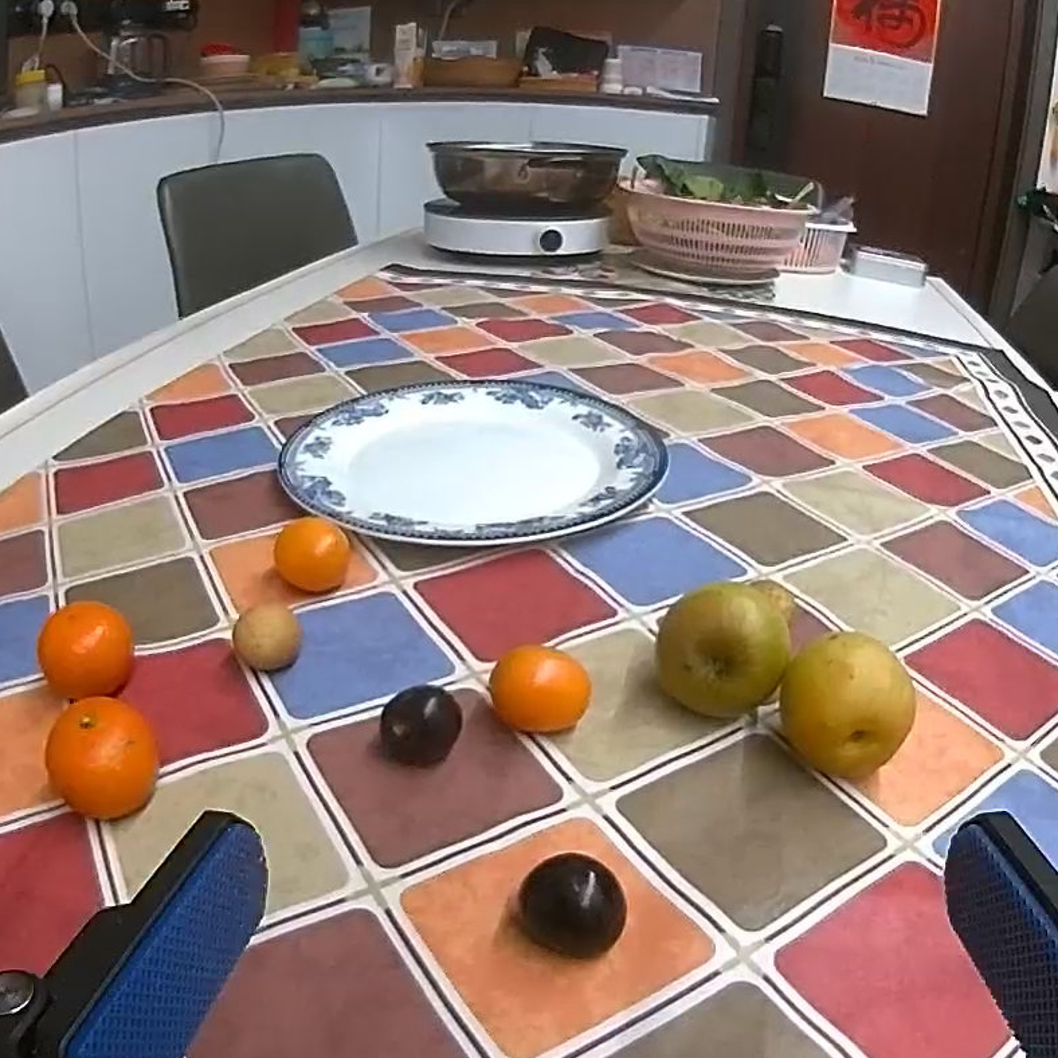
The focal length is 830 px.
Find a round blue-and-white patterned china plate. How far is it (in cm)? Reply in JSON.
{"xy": [455, 462], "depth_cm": 46.9}
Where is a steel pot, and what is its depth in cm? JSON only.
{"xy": [485, 176], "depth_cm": 93.8}
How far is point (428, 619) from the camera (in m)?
0.34
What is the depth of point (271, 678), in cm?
30.3
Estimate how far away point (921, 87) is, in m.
2.10
